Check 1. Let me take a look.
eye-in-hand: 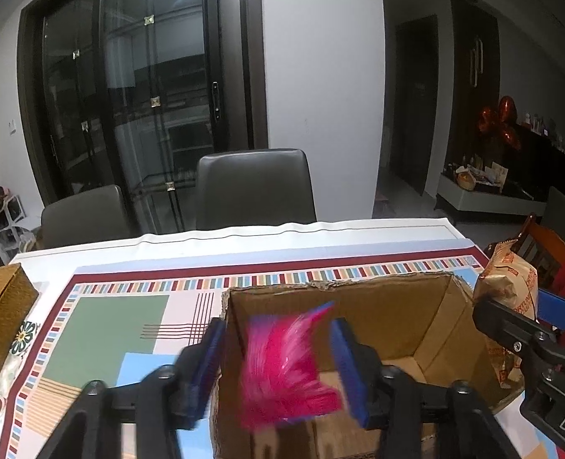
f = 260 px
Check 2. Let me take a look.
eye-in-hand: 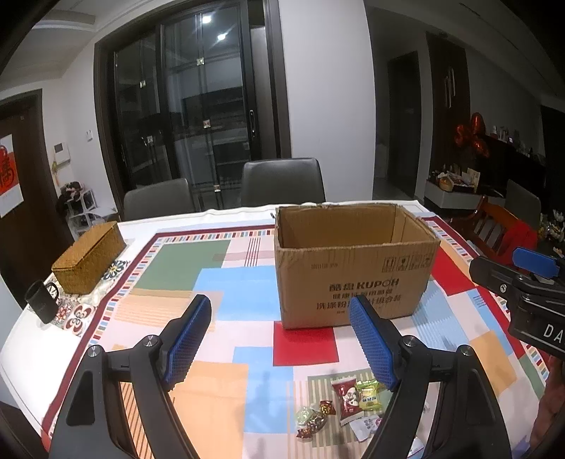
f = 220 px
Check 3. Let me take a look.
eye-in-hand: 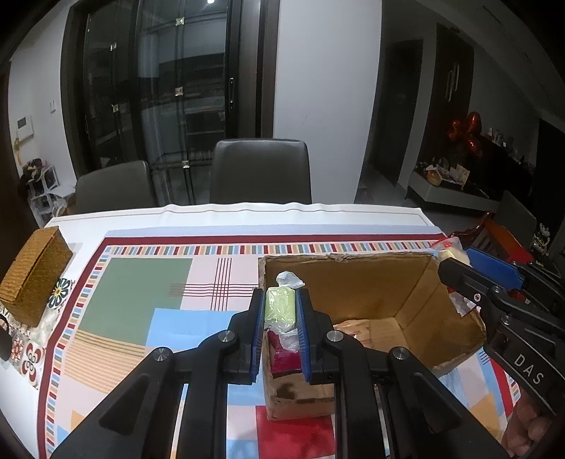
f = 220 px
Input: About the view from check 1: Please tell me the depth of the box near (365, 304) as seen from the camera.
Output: 22.6 centimetres.
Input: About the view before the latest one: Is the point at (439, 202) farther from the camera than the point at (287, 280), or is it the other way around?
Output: The point at (439, 202).
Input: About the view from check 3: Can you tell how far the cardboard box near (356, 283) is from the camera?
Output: 25.3 centimetres.
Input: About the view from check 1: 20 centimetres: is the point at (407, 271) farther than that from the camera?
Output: Yes.
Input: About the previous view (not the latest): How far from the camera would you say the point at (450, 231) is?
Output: 52.7 centimetres.
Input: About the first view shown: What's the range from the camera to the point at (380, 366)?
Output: 7.4 centimetres.
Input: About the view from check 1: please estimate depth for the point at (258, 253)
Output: 50.4 centimetres.
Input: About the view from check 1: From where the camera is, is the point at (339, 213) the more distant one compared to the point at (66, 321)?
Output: Yes.
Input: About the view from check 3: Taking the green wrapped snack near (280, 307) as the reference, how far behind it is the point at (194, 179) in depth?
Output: 130.0 centimetres.
